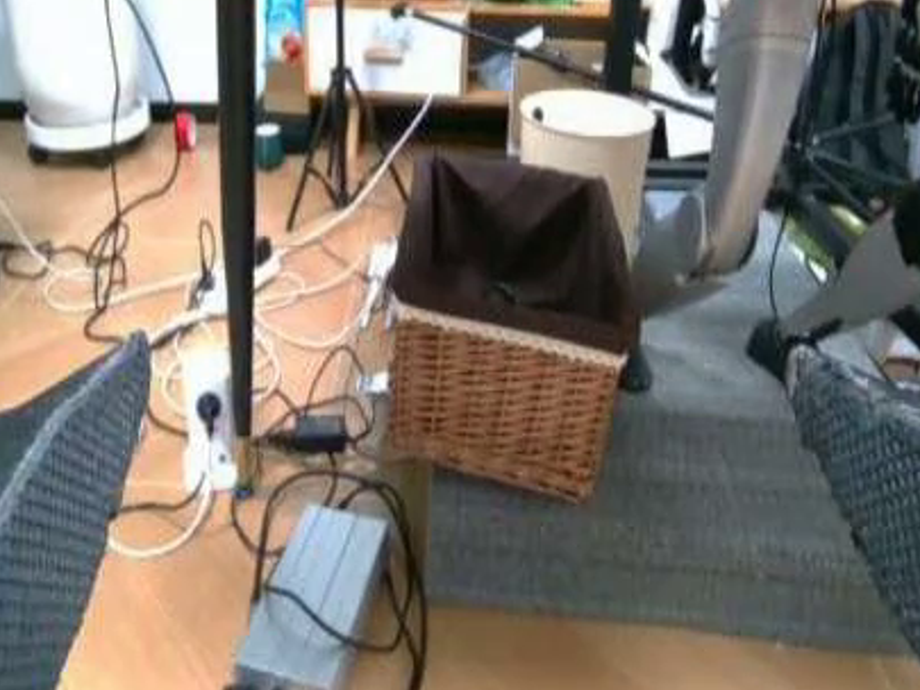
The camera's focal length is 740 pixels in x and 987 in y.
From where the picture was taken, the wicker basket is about 96 cm away.
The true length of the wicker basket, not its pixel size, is 29 cm.
